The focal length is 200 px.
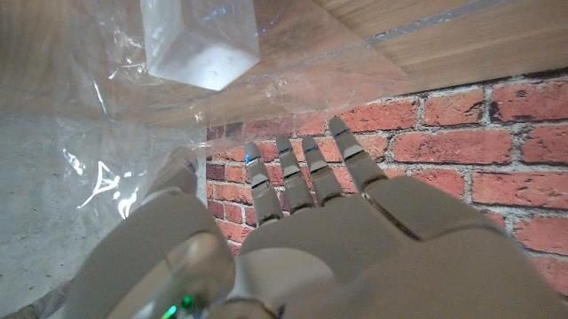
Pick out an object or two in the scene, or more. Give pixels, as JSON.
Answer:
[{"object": "block", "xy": [200, 40]}, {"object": "film", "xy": [106, 151]}]

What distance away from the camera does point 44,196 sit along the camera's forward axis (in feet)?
1.703
